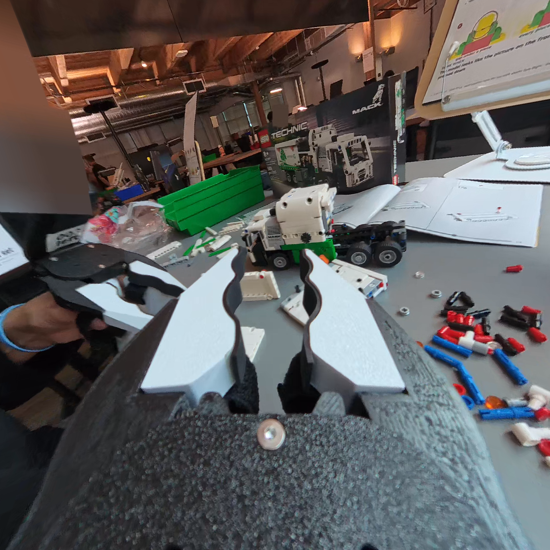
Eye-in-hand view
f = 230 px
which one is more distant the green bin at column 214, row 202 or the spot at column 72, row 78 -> The spot at column 72, row 78.
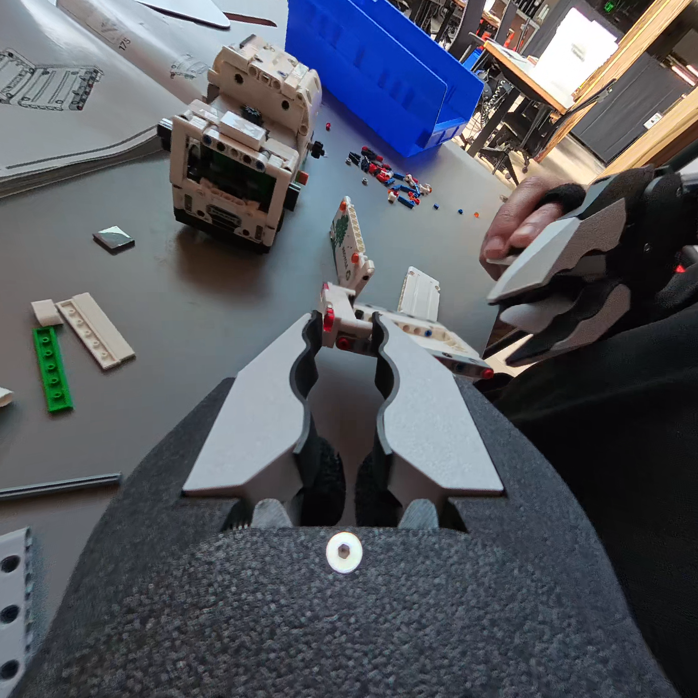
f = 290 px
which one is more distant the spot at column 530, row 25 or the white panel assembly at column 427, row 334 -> The spot at column 530, row 25.
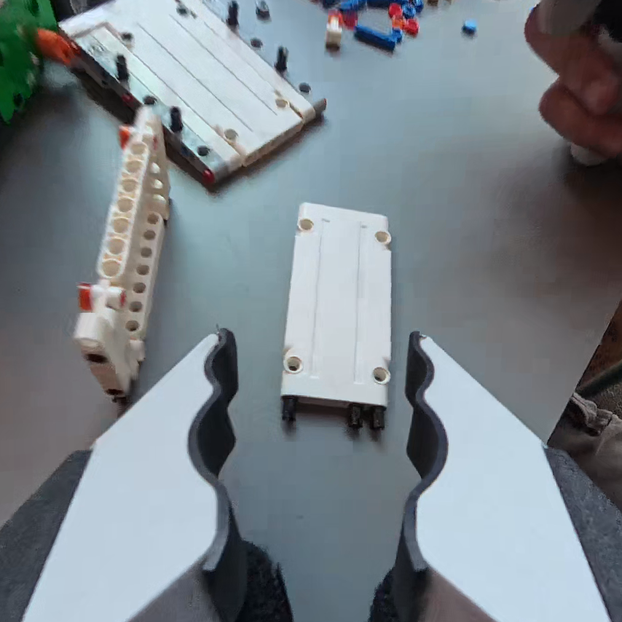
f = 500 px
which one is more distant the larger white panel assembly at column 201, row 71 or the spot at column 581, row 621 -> The larger white panel assembly at column 201, row 71.
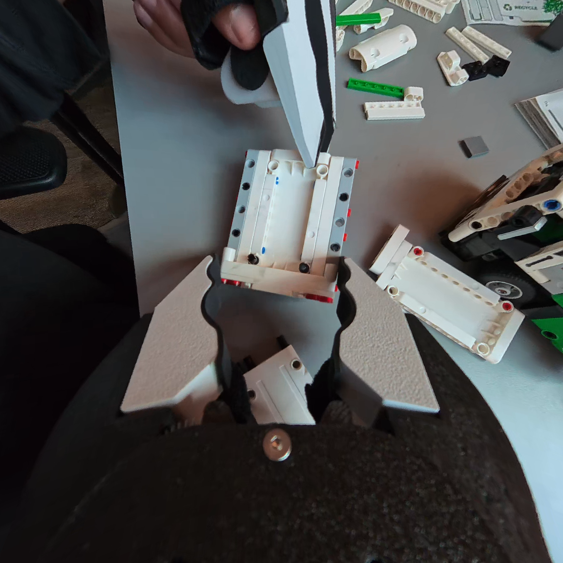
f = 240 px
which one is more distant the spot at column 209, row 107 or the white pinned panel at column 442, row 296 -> The spot at column 209, row 107.
